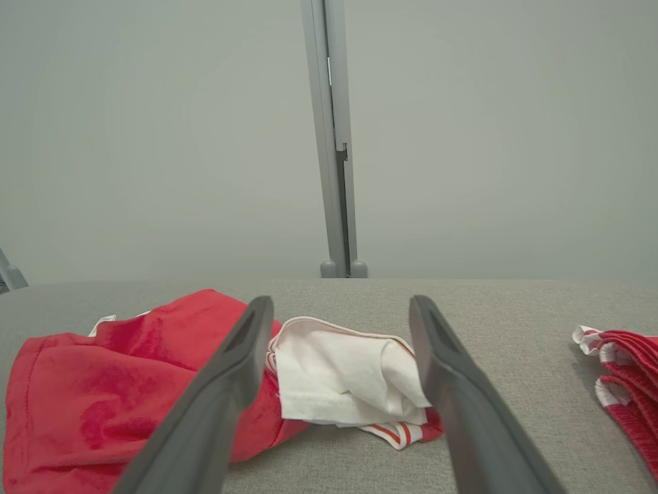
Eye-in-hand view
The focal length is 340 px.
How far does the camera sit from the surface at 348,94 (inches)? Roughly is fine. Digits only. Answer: 26
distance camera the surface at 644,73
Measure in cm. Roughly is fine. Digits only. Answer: 55
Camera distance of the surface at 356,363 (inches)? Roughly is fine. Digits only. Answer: 9
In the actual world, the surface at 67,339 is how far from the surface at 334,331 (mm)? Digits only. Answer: 315
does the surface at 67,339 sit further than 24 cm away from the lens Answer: yes
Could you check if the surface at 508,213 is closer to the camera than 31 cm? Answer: no
